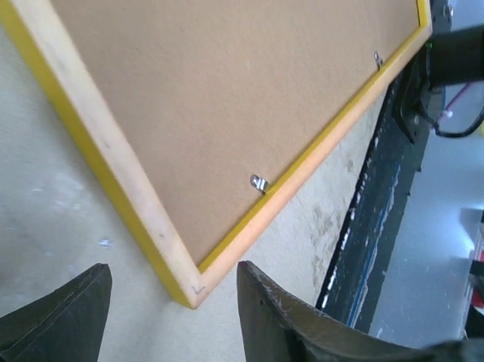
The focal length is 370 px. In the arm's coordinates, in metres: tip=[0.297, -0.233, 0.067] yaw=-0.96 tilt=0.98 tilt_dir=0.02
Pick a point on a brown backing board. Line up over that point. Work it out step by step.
Brown backing board: pixel (226, 77)
Where the gripper would land: (109, 249)
Offset right in the image ≈ 0.076 m
Offset up in the image ≈ 0.100 m
Image right, in the arm's axes = (cos(yaw), sin(yaw)) = (cos(-0.96), sin(-0.96)) = (0.574, -0.819)
Image up, in the arm's axes = (-sin(yaw), cos(yaw)) = (0.819, 0.574)
Move = offset right × image right + offset up × image up = 0.076 × (0.574, -0.819) + 0.100 × (0.819, 0.574) = (0.126, -0.005) m
New position = tip + move = (0.297, -0.233) + (0.126, -0.005) = (0.423, -0.238) m
Distance to move = √(0.126² + (-0.005)²) = 0.126 m
Lined up before the move (within 0.02 m)? 0.126 ≥ 0.02, so no
